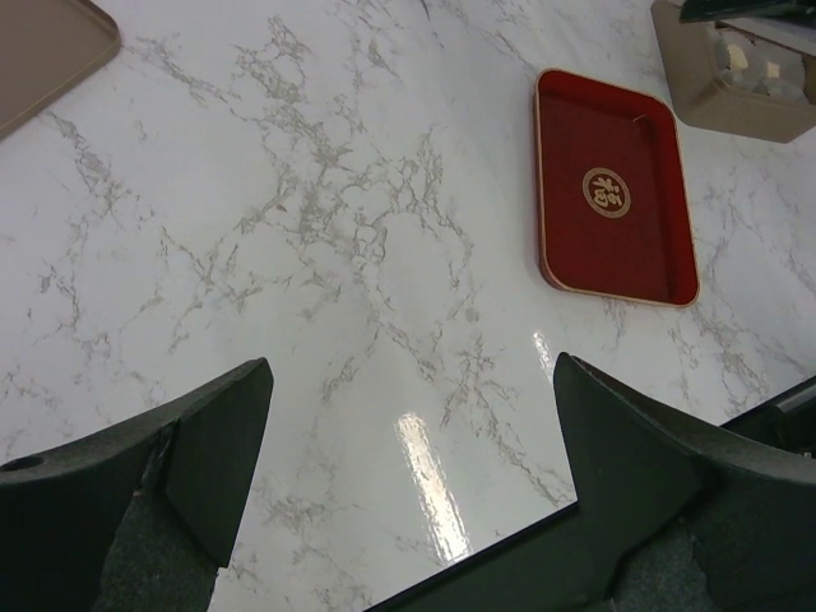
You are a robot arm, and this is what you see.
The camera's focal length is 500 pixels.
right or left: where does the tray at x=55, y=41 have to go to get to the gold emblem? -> right
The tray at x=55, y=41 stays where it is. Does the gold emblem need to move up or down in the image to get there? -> up
